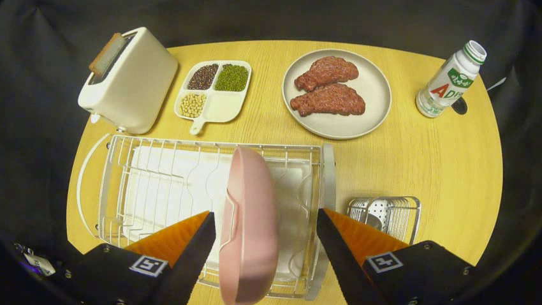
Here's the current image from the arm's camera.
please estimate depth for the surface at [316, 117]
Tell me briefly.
Close to 35.7 centimetres.
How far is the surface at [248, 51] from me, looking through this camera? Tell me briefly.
Somewhere near 44.4 centimetres.
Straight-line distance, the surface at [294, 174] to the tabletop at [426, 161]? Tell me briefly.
About 24.2 centimetres.
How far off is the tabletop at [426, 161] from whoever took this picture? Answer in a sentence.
I'd estimate 30.0 centimetres.
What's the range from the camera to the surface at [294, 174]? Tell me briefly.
Roughly 32.7 centimetres.
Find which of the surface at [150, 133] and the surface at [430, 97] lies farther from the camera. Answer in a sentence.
The surface at [150, 133] is farther.
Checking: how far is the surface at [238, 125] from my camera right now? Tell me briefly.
37.8 centimetres from the camera.
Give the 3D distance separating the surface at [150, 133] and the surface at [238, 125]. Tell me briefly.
About 21.1 centimetres apart.
